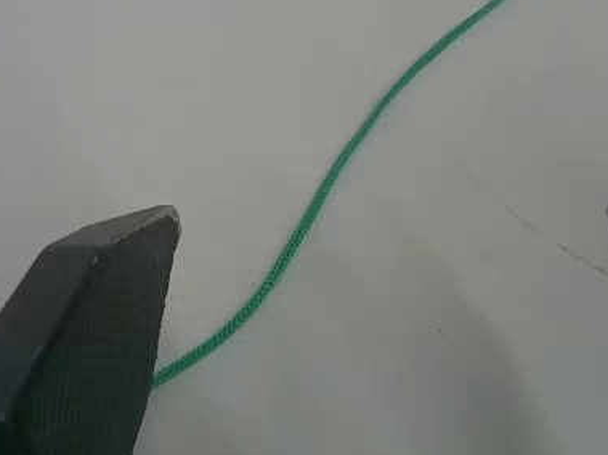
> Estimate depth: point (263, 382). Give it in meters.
0.138
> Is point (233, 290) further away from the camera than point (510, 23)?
no
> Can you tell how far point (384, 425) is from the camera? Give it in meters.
0.134
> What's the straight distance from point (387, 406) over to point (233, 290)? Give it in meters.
0.043
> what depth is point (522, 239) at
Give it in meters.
0.155
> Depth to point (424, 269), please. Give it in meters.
0.152
